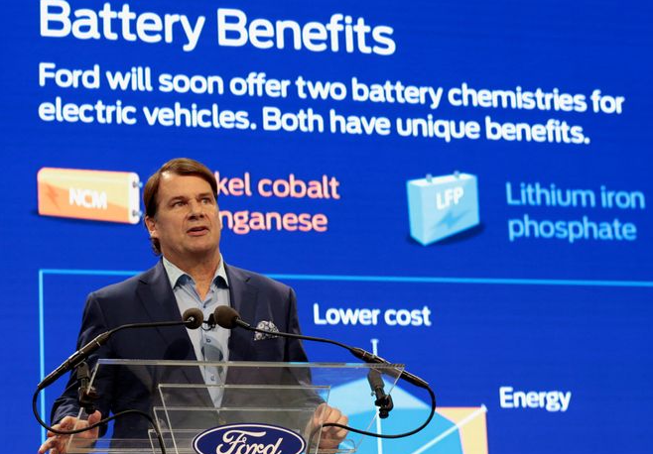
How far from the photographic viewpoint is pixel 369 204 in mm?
7214

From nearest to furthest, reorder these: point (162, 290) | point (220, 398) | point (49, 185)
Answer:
point (220, 398) < point (162, 290) < point (49, 185)

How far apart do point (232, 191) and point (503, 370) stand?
1127 millimetres

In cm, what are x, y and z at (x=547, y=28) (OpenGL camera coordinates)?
(83, 75, -789)

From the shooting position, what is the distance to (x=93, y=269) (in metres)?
6.62

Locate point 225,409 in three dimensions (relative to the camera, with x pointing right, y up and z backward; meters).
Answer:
(-0.17, -0.32, -3.60)

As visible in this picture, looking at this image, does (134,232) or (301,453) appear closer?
(301,453)

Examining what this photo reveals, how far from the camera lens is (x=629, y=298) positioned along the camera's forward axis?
7523 millimetres

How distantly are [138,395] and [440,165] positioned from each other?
3804 mm

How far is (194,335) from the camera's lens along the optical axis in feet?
15.7

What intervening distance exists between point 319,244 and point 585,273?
1044 millimetres

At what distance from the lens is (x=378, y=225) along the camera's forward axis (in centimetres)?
718

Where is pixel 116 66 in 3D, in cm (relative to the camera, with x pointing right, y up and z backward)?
(-70, 53, -692)

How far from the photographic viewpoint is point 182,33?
7108 millimetres

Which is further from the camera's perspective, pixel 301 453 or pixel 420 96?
pixel 420 96

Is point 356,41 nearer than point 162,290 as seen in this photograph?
No

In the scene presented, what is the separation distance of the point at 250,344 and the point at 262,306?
0.27 metres

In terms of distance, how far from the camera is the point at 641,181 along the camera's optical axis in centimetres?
776

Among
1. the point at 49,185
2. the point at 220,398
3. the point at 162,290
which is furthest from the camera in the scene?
the point at 49,185

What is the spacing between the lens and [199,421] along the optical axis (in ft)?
11.8

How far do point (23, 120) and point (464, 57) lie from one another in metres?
1.79

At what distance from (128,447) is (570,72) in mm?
4345

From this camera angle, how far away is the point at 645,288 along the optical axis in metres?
7.57
